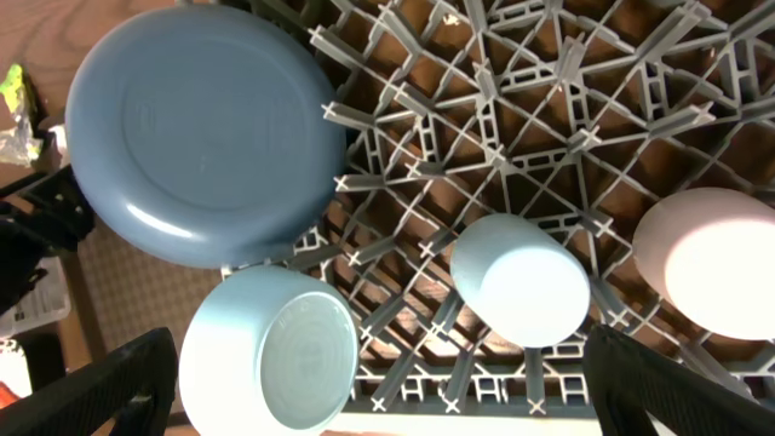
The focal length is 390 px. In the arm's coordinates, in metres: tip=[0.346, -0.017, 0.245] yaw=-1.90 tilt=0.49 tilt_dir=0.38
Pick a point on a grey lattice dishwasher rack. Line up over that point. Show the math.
Grey lattice dishwasher rack: at (652, 89)
Going straight down, the gripper lands at: (467, 259)
Error right in the picture ≈ 0.117 m
Error up in the picture ≈ 0.116 m
Picture right, in the arm's axes = (cos(yaw), sin(yaw)) = (cos(-1.90), sin(-1.90)) = (-0.323, -0.946)
Picture up, in the arm's axes = (-sin(yaw), cos(yaw)) = (0.946, -0.323)
Move = error right × picture right + error up × picture up = 0.117 × (-0.323, -0.946) + 0.116 × (0.946, -0.323) = (0.072, -0.148) m
New position = tip + move = (0.346, -0.017) + (0.072, -0.148) = (0.418, -0.165) m
Distance to move = √(0.072² + (-0.148)²) = 0.165 m
Already lined up (within 0.02 m)? 0.165 ≥ 0.02, so no
